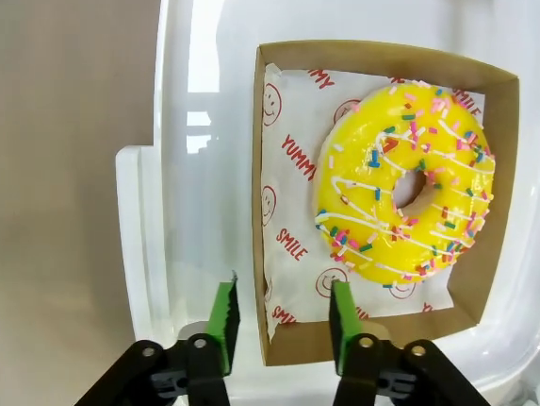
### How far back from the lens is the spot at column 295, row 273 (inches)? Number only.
6.8

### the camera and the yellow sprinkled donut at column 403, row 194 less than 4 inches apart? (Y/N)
N

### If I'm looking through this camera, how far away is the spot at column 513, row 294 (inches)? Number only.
8.3

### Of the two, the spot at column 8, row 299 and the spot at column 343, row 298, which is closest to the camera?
spot at column 343, row 298

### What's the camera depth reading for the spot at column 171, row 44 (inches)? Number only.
5.2

